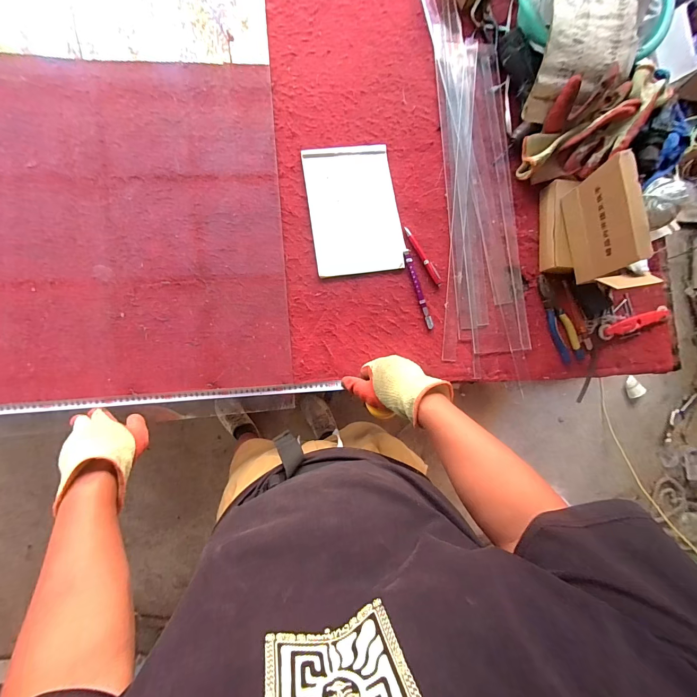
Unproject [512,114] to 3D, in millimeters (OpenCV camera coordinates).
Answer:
(366, -521, 747)

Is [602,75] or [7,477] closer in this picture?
[602,75]

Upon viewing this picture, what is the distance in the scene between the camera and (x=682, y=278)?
78.29 inches

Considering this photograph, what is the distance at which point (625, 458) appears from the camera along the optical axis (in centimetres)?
166.6

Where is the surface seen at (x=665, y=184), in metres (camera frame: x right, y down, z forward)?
(0.674, -0.348, 0.711)

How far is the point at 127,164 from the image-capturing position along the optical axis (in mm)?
635

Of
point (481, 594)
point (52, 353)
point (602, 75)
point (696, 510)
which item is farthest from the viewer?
point (696, 510)

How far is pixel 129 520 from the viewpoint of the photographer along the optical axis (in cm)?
133.1

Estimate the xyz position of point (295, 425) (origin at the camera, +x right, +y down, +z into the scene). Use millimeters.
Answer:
(-222, 325, 1411)

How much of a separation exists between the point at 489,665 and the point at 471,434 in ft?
1.00

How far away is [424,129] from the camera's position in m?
0.73

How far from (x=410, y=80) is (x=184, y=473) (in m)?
1.52

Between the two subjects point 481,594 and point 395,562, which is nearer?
point 481,594

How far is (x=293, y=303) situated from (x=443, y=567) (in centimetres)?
51.1

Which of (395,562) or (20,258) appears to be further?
(20,258)

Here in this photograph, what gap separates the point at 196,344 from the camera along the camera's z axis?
0.63 meters

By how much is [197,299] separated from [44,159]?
378 mm

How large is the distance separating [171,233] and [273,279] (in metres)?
0.21

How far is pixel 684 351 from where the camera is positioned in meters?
1.94

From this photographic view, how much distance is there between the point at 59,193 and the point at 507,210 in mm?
881

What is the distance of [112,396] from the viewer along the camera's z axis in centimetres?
60.3

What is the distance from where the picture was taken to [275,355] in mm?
644

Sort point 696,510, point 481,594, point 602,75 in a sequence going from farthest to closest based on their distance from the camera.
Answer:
point 696,510, point 602,75, point 481,594
